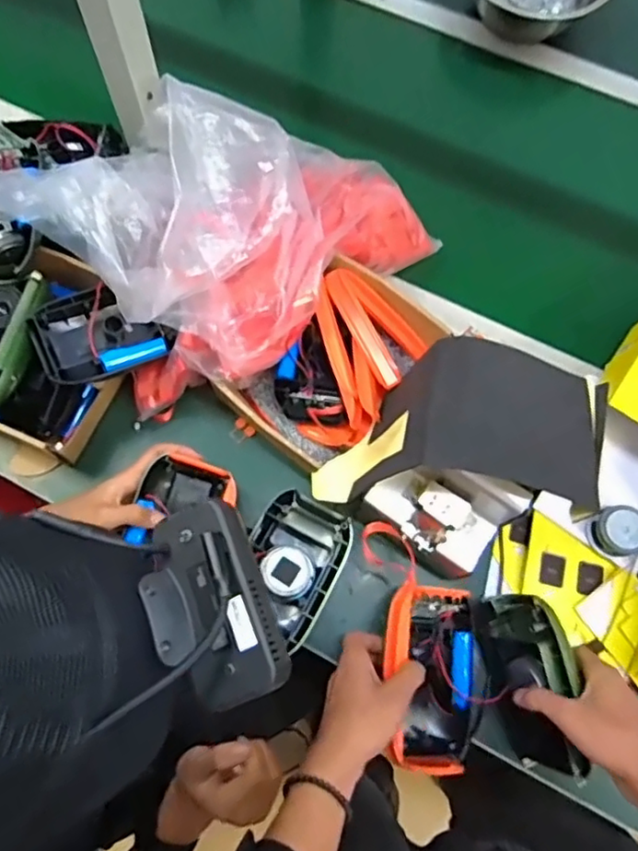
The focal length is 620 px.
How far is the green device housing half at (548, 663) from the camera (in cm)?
57.3
